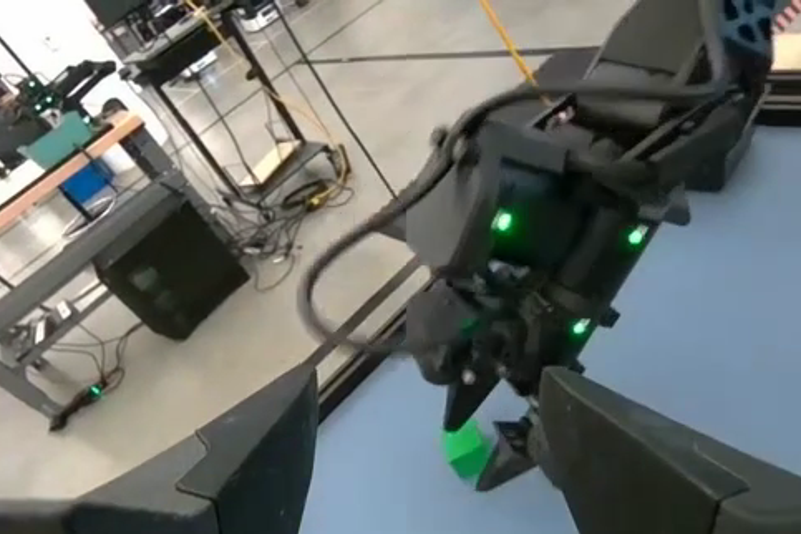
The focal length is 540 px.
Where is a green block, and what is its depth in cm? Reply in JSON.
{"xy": [466, 445], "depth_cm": 41.5}
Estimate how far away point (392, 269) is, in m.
2.150
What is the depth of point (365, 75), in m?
3.982
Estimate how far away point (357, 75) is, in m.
4.056
